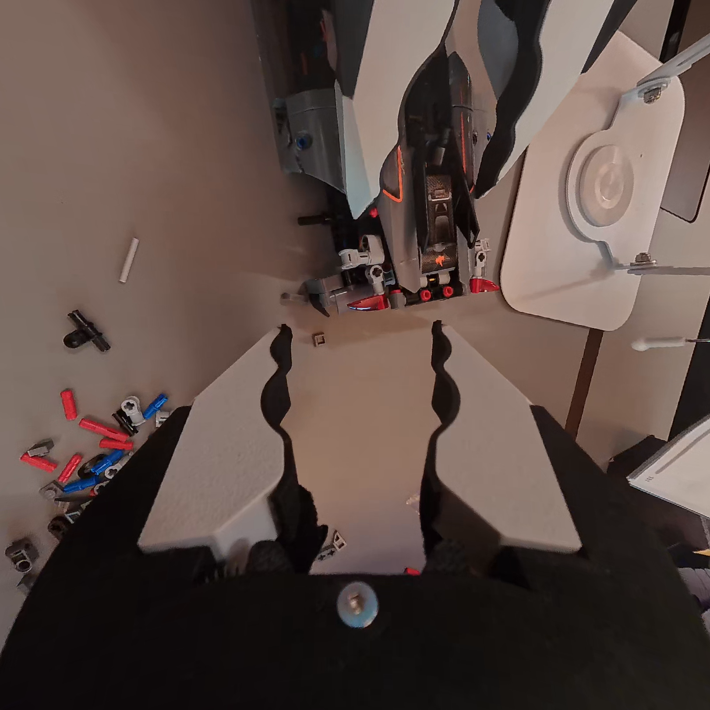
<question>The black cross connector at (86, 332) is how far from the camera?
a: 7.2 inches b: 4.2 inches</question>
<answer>a</answer>
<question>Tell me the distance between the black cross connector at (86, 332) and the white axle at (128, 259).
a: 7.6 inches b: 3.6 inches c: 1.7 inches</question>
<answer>c</answer>
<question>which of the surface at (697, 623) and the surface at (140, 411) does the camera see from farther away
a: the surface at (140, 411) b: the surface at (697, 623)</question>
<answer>a</answer>
